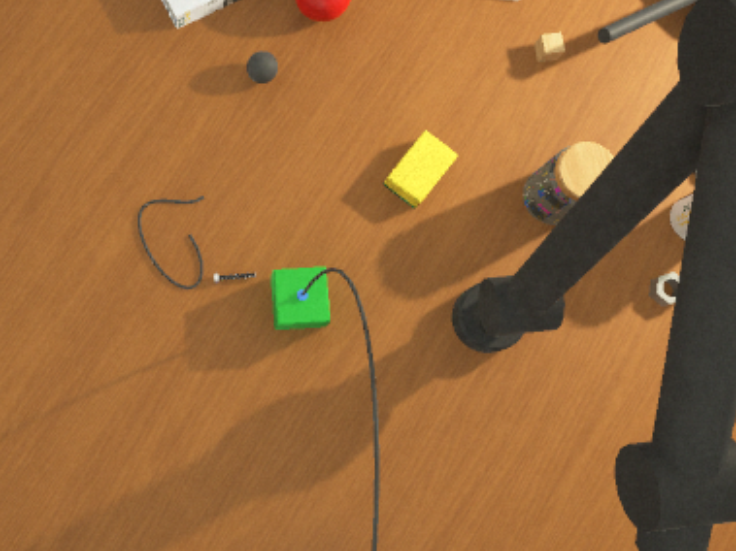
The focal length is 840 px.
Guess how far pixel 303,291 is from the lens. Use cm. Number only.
105.0
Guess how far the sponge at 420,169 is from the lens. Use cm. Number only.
114.6
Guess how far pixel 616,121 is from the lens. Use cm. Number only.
124.8
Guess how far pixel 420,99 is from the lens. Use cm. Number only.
120.1
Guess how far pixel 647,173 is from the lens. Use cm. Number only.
70.7
